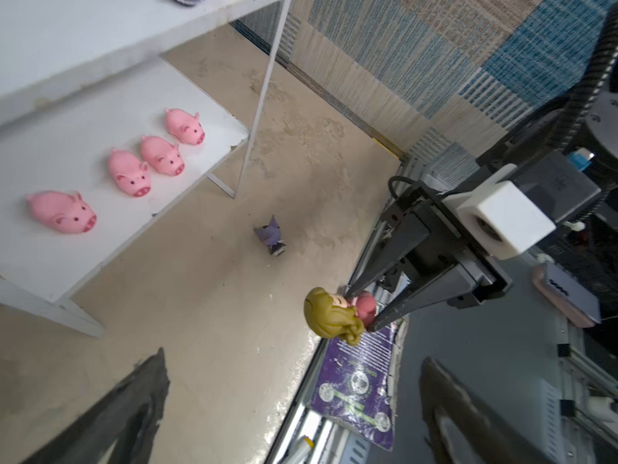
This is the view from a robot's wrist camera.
<question>What's the distance to the point at column 160, row 347 from the camera position?</question>
<answer>Somewhere near 36.1 centimetres.</answer>
<question>Could you tell me how far apart the point at column 66, row 275 and the point at column 289, row 15 really are?</question>
<answer>That's roughly 74.9 centimetres.</answer>
<question>how about the point at column 329, row 210, is it farther than 110 centimetres from the camera</question>
<answer>no</answer>
<question>How far is the point at column 160, row 347 located from the point at column 222, row 308?</question>
<answer>About 9.5 centimetres, straight-line.</answer>
<question>What is the depth value of the point at column 52, row 293?</question>
<answer>That's 21.1 centimetres.</answer>
<question>Can you estimate how far the point at column 561, row 415 is from the point at column 329, row 210?</question>
<answer>Straight line: 62.4 centimetres.</answer>
<question>please estimate depth for the point at column 222, row 308</question>
<answer>Around 41.1 centimetres.</answer>
<question>For this photo, is the point at column 66, row 275 or the point at column 289, row 15 closer to the camera?</question>
<answer>Should be the point at column 66, row 275.</answer>
